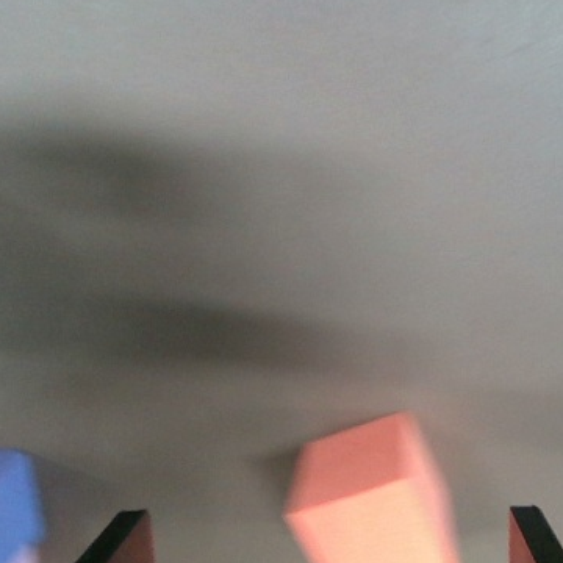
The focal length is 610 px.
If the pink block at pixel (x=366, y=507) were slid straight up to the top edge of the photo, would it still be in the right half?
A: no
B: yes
B

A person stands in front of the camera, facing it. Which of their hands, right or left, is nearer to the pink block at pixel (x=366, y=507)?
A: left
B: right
A

